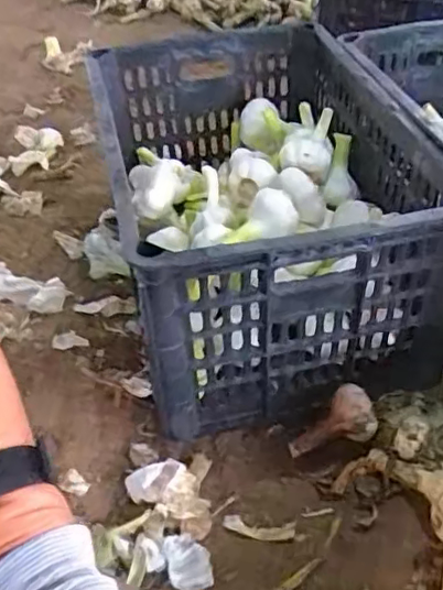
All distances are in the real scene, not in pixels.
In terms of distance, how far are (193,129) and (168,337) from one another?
0.497 metres

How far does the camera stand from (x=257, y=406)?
632mm

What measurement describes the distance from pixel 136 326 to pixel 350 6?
1011mm

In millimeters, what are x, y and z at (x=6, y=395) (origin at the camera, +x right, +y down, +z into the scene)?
(-108, 51, 321)

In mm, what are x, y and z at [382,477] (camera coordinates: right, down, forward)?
(147, 166, 567)

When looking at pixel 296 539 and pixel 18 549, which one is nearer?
pixel 18 549

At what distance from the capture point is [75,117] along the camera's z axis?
130.8cm

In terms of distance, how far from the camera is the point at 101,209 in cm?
95.0

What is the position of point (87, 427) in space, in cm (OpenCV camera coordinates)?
(-13.7, 13.7, 65.2)

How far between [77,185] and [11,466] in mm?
764

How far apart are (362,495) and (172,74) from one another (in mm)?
602

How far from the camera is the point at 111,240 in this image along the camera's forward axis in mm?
878

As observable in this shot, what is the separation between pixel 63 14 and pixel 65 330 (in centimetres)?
155.3

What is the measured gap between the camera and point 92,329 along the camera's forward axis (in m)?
0.756

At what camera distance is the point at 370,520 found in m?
0.539

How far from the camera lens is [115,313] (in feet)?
2.534

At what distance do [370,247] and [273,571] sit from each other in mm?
275

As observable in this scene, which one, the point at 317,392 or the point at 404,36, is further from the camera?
the point at 404,36

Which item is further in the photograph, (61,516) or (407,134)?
(407,134)

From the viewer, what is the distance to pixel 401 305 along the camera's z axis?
1.889 feet

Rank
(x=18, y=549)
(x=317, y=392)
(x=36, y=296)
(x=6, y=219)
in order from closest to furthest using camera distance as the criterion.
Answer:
(x=18, y=549) < (x=317, y=392) < (x=36, y=296) < (x=6, y=219)

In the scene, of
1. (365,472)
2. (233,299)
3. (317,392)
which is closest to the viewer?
(233,299)

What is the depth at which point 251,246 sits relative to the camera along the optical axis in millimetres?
480
